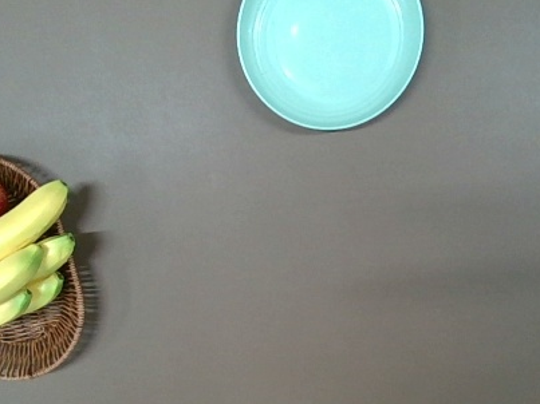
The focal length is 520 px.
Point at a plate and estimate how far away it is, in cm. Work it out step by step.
Position in the image: (328, 30)
Edges: (237, 32), (422, 32)
Span in pixels = 422 - 237 = 185 px
Real span: about 19.8 cm
Distance from the camera = focal length * real span / span in pixels = 520 * 19.8 / 185 = 55.7 cm
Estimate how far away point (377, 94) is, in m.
0.575
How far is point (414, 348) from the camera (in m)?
0.646
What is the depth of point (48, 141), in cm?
61.2
